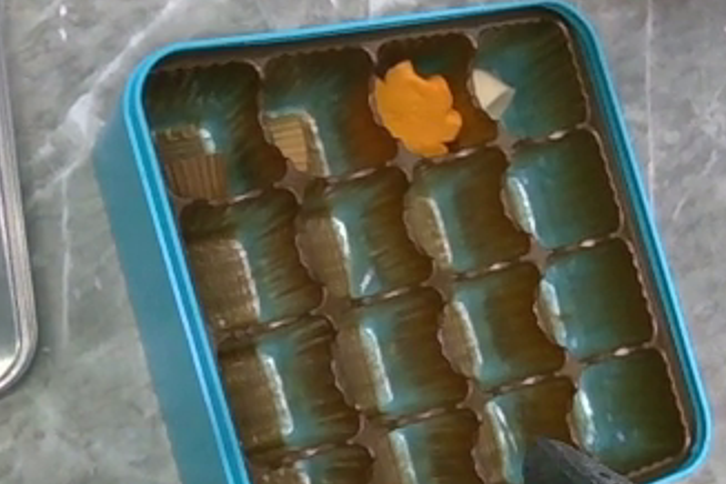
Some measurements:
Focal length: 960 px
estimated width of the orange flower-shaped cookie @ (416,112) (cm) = 2.6
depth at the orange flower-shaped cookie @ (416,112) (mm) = 351
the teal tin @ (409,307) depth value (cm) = 35.2
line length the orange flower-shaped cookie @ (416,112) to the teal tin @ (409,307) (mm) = 72
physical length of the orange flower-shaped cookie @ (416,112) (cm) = 3.7
